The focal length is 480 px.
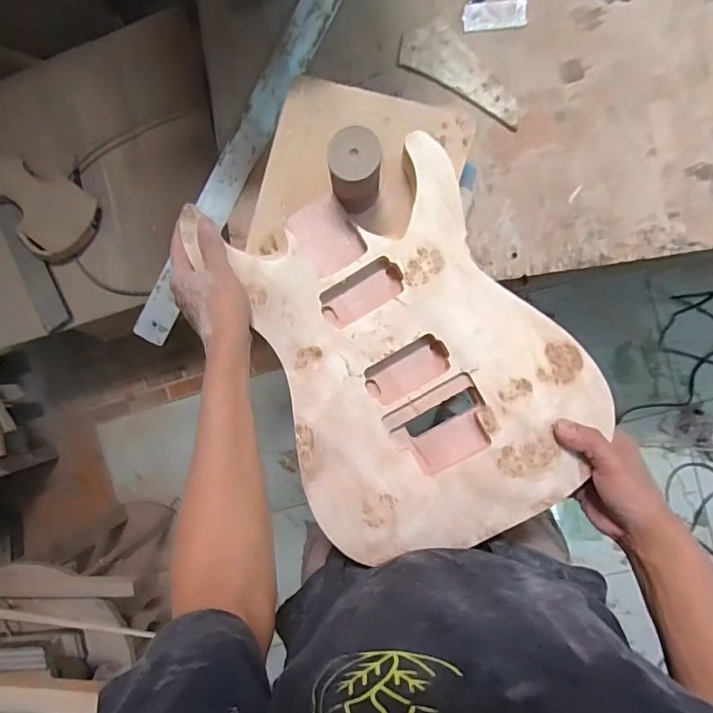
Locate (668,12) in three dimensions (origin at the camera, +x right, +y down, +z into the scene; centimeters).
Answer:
(35.9, -39.7, 66.1)

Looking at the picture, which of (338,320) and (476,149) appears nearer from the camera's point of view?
(338,320)

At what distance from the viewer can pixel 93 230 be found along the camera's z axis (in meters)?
1.047

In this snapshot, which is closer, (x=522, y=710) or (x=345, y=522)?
(x=522, y=710)

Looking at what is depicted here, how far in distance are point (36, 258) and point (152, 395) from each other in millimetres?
497

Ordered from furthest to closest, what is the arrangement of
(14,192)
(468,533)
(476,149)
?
(14,192) → (476,149) → (468,533)

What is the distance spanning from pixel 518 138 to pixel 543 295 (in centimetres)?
67.8

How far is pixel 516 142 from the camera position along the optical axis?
0.660 meters

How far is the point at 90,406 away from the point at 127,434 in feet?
0.625

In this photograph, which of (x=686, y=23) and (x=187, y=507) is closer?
(x=187, y=507)

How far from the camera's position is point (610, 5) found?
657 mm

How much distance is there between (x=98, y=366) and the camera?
1418 millimetres

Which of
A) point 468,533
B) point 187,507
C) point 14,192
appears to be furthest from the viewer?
point 14,192

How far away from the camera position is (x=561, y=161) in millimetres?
661

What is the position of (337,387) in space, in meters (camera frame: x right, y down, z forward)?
(-0.021, 0.033, 0.479)

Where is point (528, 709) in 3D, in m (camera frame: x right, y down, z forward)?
(0.082, 0.171, 0.226)

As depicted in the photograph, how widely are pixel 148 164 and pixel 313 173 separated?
0.712 m

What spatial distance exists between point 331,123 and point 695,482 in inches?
53.65

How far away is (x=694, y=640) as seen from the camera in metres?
0.401

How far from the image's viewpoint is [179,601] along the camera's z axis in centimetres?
33.8

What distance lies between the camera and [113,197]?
106.6cm

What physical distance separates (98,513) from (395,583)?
1.504 m

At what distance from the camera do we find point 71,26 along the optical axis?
1131 mm
